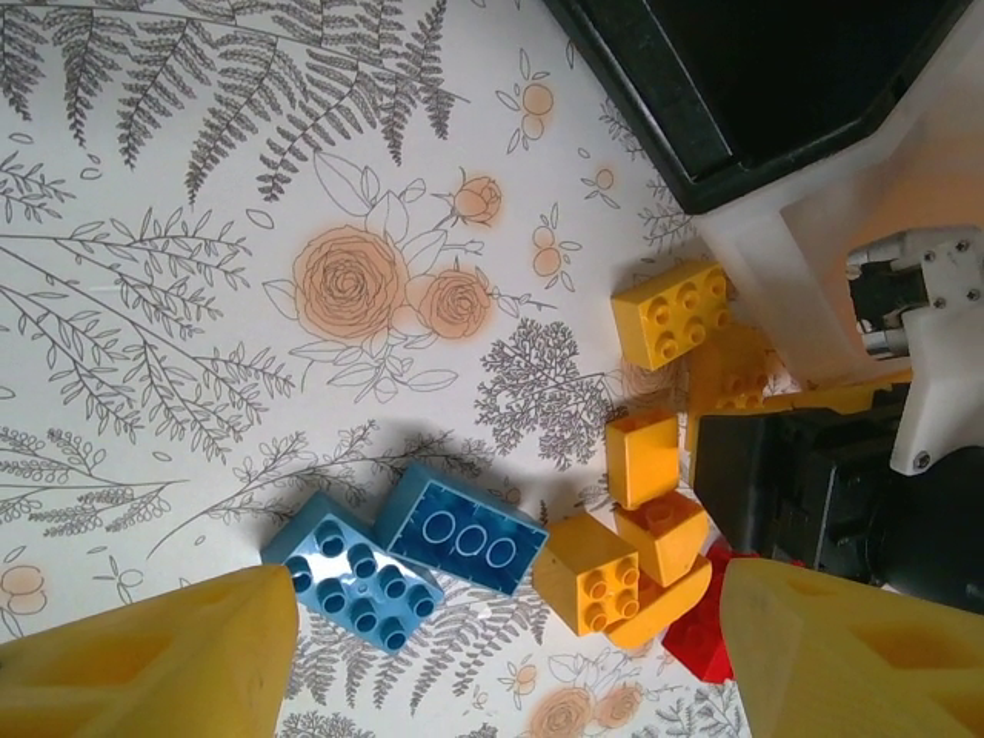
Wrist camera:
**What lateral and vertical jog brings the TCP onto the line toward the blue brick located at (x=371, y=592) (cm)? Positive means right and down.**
-4.9, 10.0

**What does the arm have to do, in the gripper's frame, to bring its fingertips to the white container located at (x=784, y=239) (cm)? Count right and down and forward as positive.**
11.6, -1.3, 17.5

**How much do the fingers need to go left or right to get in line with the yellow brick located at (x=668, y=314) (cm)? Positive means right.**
6.9

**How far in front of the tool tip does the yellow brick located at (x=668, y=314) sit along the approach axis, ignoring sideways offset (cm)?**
16.7

